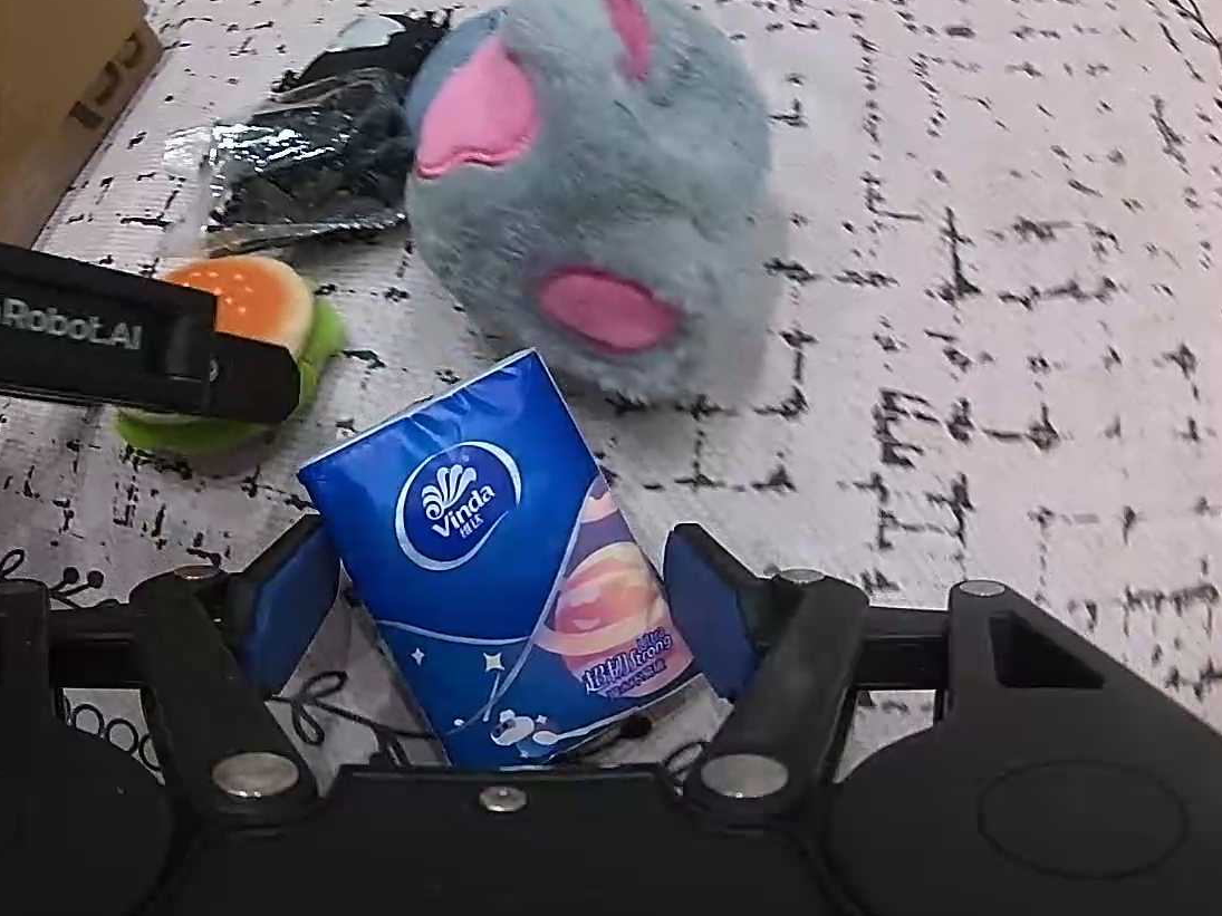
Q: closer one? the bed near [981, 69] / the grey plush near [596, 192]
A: The grey plush.
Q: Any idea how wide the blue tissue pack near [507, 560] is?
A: 4.6 cm.
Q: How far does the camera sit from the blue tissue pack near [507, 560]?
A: 13.2 cm.
